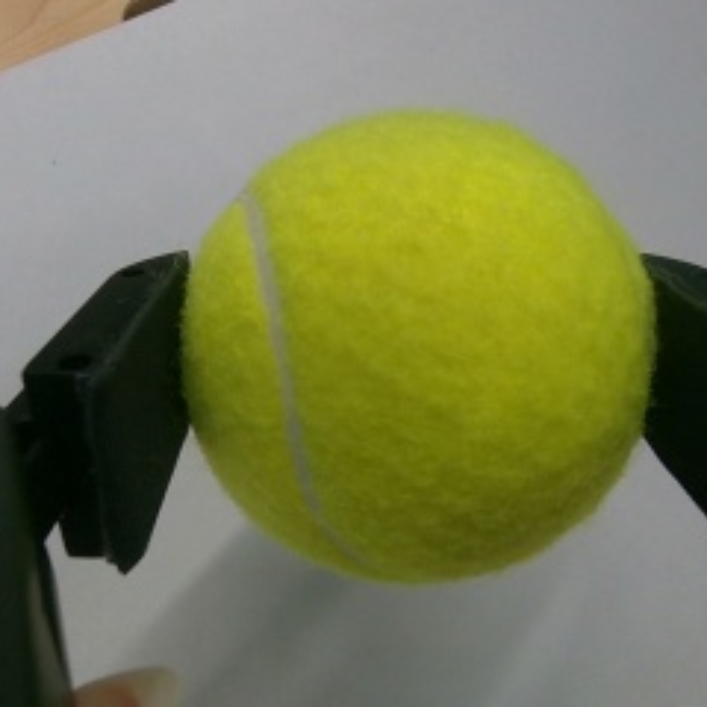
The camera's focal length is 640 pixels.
- the bright yellow-green tennis ball width, estimated: 5 cm
- the bright yellow-green tennis ball distance from lens: 6 cm
